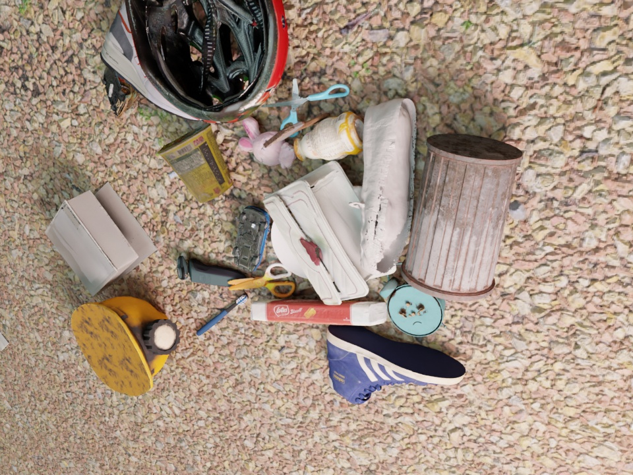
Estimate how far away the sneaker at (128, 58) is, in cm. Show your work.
Opposite edges: (122, 3), (204, 120)
Physical size parallel to the image plane ≈ 22.7 cm
Size in pixels = √((204 − 122)² + (120 − 3)²) = 143 px
Focal length ≈ 610 px
Depth = focal length × physical size ÷ size in pixels = 610 × 22.7 ÷ 143 = 96.8 cm
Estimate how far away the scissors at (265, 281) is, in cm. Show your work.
Opposite edges: (228, 281), (294, 292)
Physical size parallel to the image plane ≈ 11.9 cm
Size in pixels = √((294 − 228)² + (292 − 281)²) = 67 px
Depth = focal length × physical size ÷ size in pixels = 610 × 11.9 ÷ 67 = 108.3 cm
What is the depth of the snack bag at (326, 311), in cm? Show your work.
Opposite edges: (250, 311), (387, 314)
Physical size parallel to the image plane ≈ 23.0 cm
Size in pixels = √((387 − 250)² + (314 − 311)²) = 137 px
Depth = focal length × physical size ÷ size in pixels = 610 × 23.0 ÷ 137 = 102.4 cm
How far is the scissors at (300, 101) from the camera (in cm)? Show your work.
Opposite edges: (279, 127), (349, 88)
Physical size parallel to the image plane ≈ 11.8 cm
Size in pixels = √((349 − 279)² + (127 − 88)²) = 80 px
Depth = focal length × physical size ÷ size in pixels = 610 × 11.8 ÷ 80 = 90.0 cm
